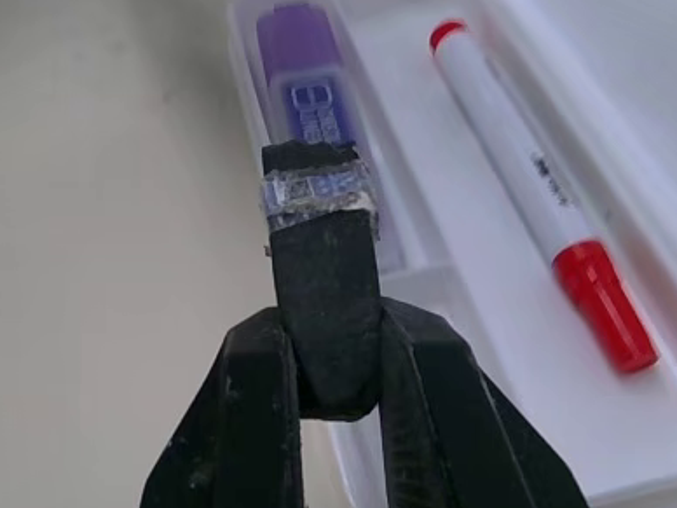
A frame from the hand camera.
[request] What is the depth value of the point at (311, 135)? A rough figure will do.
[reply] 212 mm.
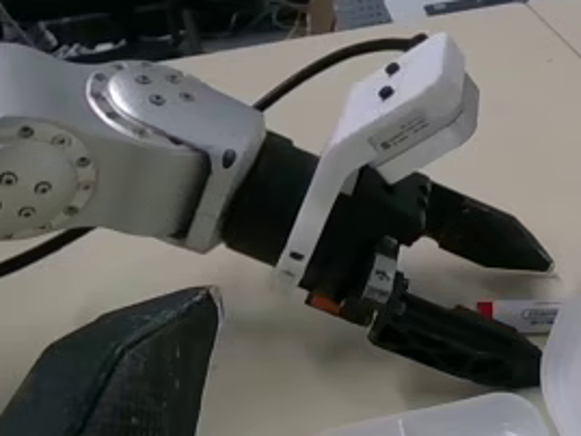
[request] What is the depth value of the point at (424, 141)? A rough figure will do.
[reply] 303 mm.
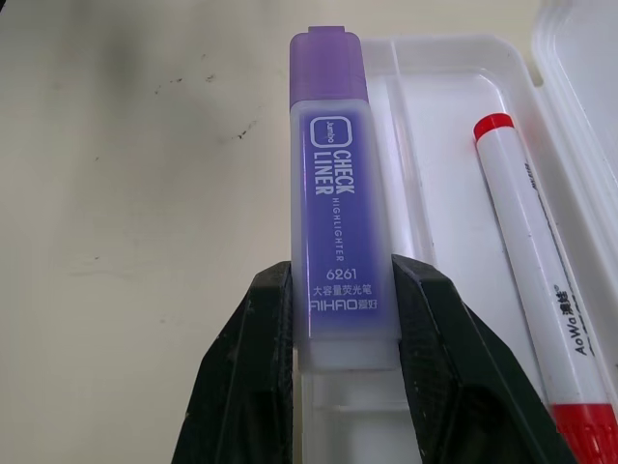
[request] What is the depth value of the point at (582, 188)? A rough figure will do.
[reply] 131 mm.
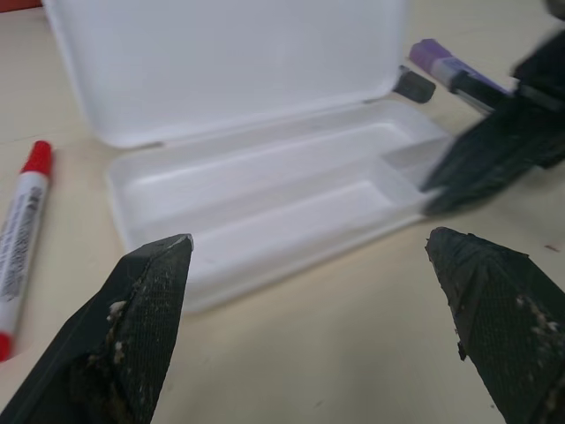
[request] What is the depth value of the point at (207, 183)? A rough figure will do.
[reply] 202 mm.
